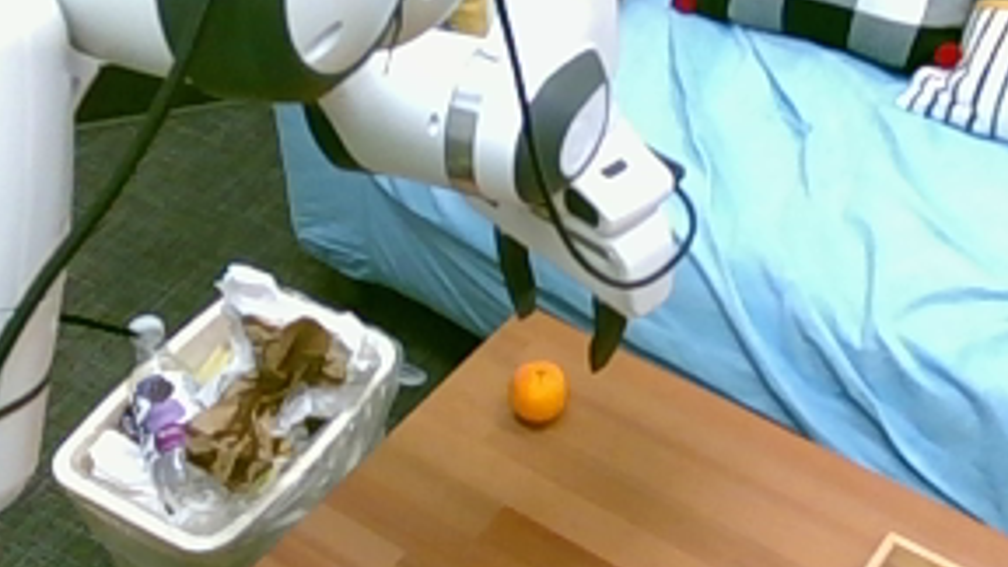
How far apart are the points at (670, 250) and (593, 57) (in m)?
0.17
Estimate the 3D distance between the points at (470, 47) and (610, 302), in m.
0.25
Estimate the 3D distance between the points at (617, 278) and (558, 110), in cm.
18.9
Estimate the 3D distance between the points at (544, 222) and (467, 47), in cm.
19.6
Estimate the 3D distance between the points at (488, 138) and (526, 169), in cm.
3.0
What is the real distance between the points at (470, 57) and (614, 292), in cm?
22.7
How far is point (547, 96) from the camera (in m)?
0.84
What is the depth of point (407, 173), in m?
0.89
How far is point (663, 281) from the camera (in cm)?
100.5
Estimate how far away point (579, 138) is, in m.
0.86
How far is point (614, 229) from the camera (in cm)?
95.1
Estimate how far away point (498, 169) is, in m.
0.85
